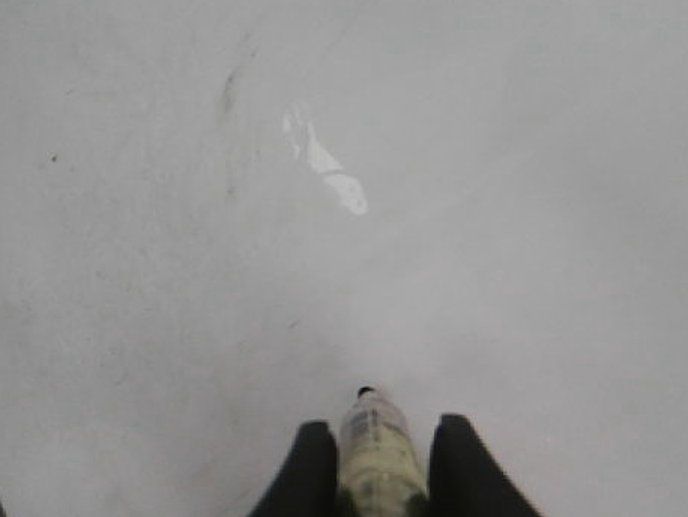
I'd like to know which is nearer the camera: the spot at (131, 53) or the spot at (470, 487). -> The spot at (470, 487)
Checking: how far is the spot at (248, 47) from the spot at (470, 487) (metres)? -> About 0.16 m
How much distance separates the camera from the spot at (68, 337) (metres)? -> About 0.22 m
what depth is the spot at (248, 47) at
Report lengths in metres. -> About 0.22 m
Guess how far the spot at (502, 142) is from the lens. Report lengths in metres. -> About 0.19 m
From where the camera is, is the spot at (573, 190) the more distant one compared to the spot at (57, 57)? Answer yes or no. -> No
